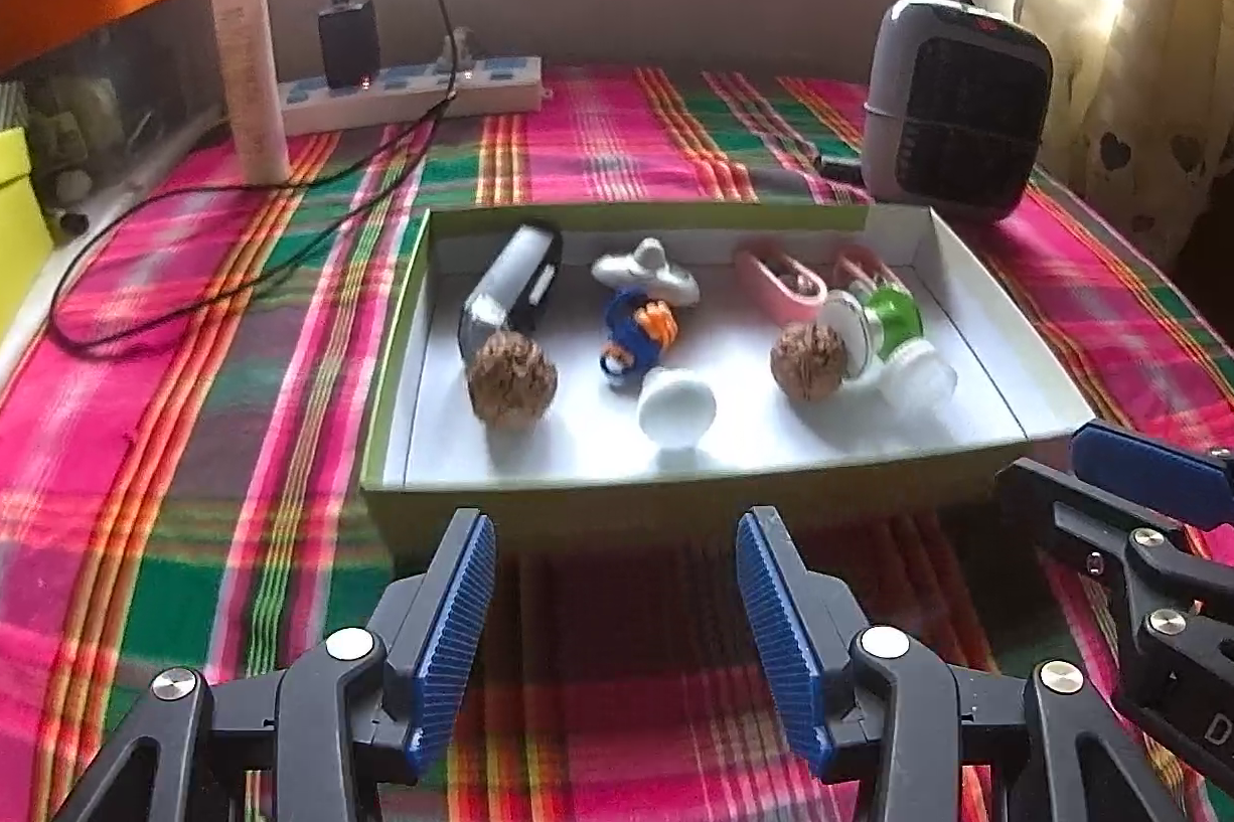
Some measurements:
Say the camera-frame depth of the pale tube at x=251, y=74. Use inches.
Depth: 11.7 inches.
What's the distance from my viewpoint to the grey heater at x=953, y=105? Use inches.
It's about 11.4 inches away.
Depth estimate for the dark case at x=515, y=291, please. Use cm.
The camera is 22.2 centimeters from the dark case at x=515, y=291.
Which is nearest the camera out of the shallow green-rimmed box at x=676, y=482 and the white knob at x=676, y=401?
The nearer one is the shallow green-rimmed box.
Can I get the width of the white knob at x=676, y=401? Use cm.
I'd say 2.6 centimeters.
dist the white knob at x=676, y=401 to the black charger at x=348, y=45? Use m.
It comes to 0.400 meters.
